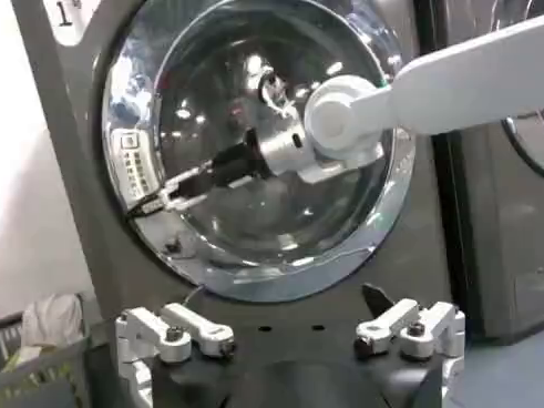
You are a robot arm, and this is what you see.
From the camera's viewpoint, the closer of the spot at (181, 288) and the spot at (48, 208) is the spot at (181, 288).
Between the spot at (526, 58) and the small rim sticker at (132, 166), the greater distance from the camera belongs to the small rim sticker at (132, 166).
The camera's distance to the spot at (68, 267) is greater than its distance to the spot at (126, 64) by 30 in.
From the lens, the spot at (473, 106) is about 13 in away.
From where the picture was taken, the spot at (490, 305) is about 32 in away.
